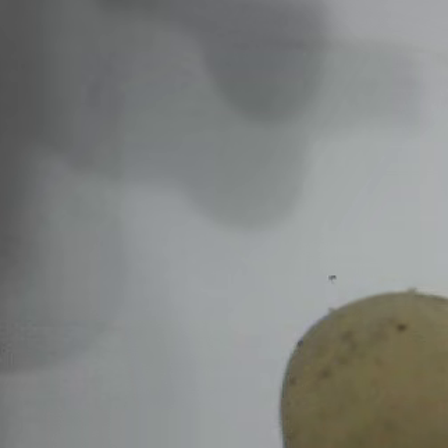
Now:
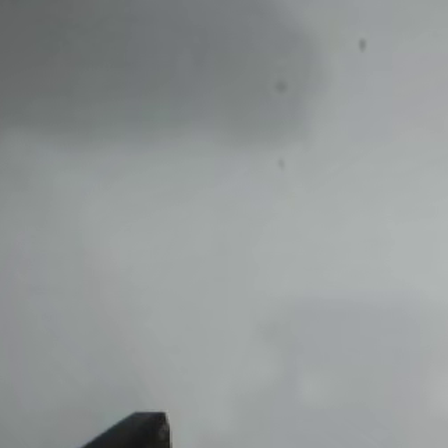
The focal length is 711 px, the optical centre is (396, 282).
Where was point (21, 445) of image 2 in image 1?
out of view
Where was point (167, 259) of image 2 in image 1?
out of view
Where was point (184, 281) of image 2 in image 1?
out of view
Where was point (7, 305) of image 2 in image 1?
out of view
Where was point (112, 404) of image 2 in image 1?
out of view
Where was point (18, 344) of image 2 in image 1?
out of view
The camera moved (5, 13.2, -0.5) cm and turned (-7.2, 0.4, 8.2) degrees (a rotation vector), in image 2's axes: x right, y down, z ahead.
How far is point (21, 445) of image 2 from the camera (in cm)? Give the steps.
Same point in image 1: out of view, so can't triangulate
Depth ≈ 33.0 cm
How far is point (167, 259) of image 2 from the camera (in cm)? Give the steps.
Same point in image 1: out of view, so can't triangulate
Depth ≈ 31.0 cm
